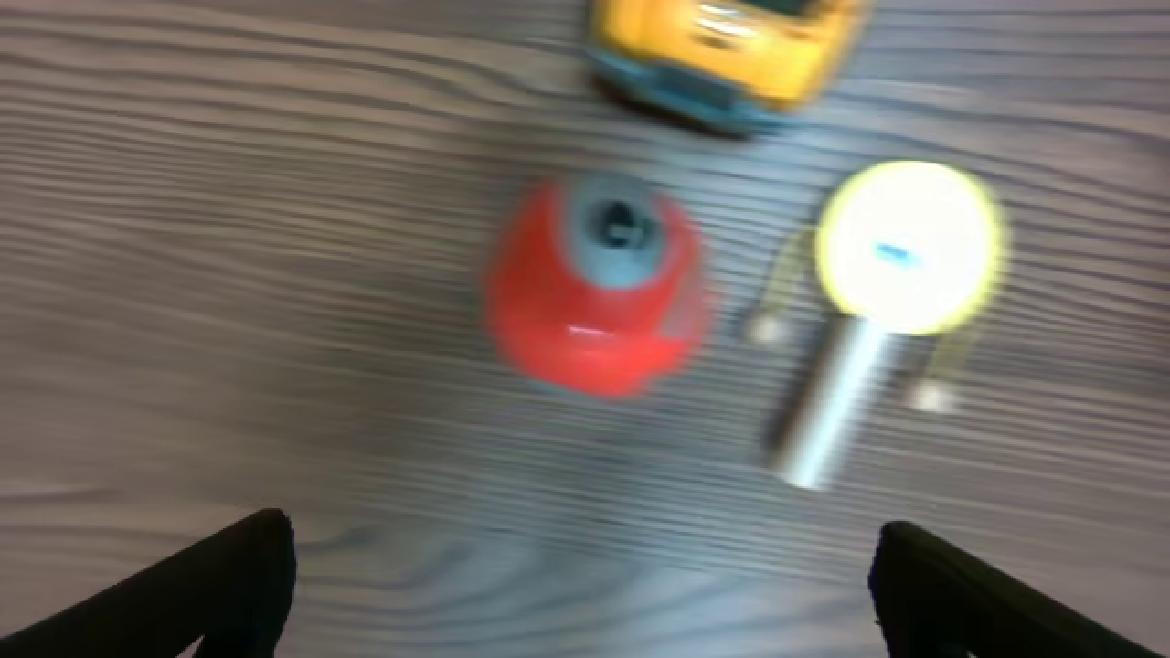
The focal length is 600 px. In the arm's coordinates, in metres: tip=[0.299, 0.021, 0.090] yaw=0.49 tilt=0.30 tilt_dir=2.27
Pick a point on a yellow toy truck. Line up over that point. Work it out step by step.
Yellow toy truck: at (724, 61)
Going straight down, the gripper lands at: (605, 386)
Error right in the picture: about 0.028 m
Error up in the picture: about 0.088 m
Picture right, in the arm's axes = (cos(yaw), sin(yaw)) = (cos(0.49), sin(0.49)) = (0.882, 0.471)
Picture up, in the arm's axes = (-sin(yaw), cos(yaw)) = (-0.471, 0.882)
Move = error right * picture right + error up * picture up = 0.028 * (0.882, 0.471) + 0.088 * (-0.471, 0.882) = (-0.017, 0.091) m
New position = tip + move = (0.299, 0.021) + (-0.017, 0.091) = (0.282, 0.112) m
Length of the move = sqrt((-0.017)^2 + 0.091^2) = 0.093 m
Lined up to begin with (within 0.02 m)? 0.093 >= 0.02, so no
